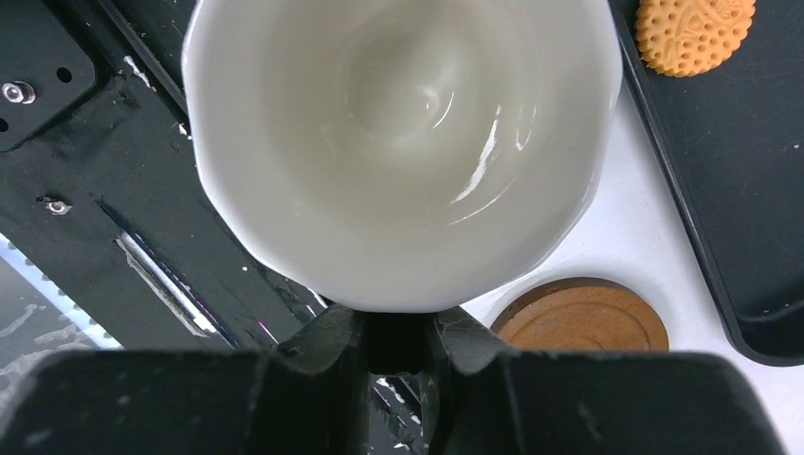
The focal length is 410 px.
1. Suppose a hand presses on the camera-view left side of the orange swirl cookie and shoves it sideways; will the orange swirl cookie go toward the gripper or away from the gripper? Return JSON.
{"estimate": "away from the gripper"}
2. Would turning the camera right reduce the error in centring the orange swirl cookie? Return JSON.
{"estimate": "yes"}
